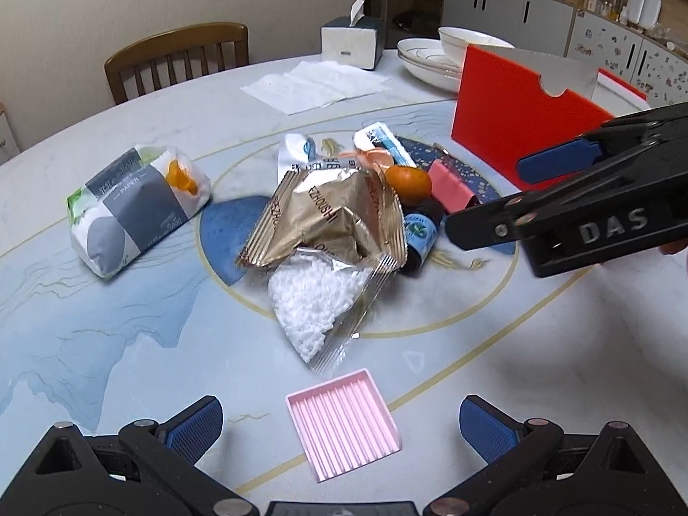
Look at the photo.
Before I do anything, I need to know how wide the pink ridged tray at (344, 424) is. Tell me briefly. -> My estimate is 43 millimeters.
The tissue box at (358, 44) and the pink ridged tray at (344, 424): which one is nearer to the camera? Tell me briefly. -> Should be the pink ridged tray.
